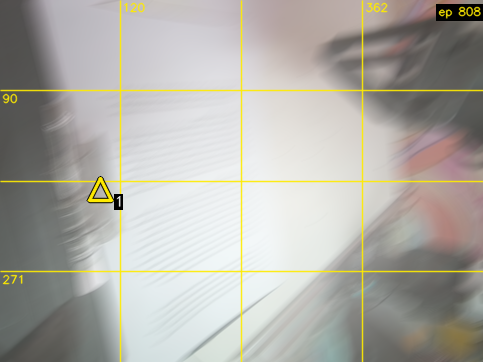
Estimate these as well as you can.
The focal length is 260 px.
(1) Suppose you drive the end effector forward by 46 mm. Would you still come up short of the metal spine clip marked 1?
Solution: yes
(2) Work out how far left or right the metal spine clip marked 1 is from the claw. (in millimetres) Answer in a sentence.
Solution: The lateral move that lines the hand up with the metal spine clip marked 1 is 76 mm to the left.
